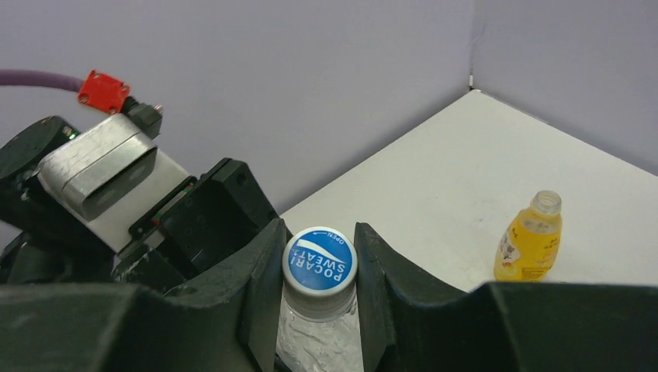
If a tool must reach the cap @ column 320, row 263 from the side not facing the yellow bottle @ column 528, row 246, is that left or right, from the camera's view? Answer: left
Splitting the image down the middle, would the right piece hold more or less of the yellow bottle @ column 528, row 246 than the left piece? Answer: more
